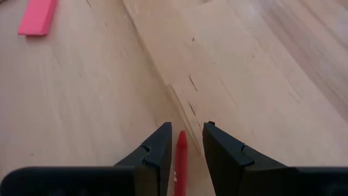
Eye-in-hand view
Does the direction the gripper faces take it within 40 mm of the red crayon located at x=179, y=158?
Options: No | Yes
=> Yes
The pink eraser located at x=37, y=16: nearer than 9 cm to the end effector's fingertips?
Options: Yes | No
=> No
